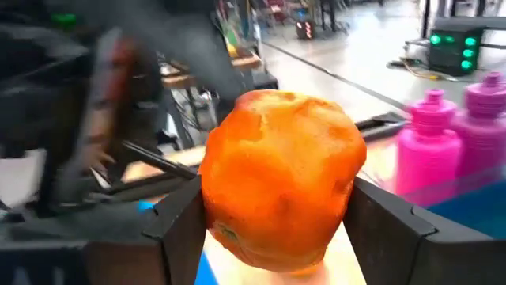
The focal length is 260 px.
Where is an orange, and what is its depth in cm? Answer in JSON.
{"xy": [278, 190], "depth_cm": 7.9}
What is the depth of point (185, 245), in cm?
7.6
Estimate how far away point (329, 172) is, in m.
0.083
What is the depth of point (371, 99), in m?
2.714
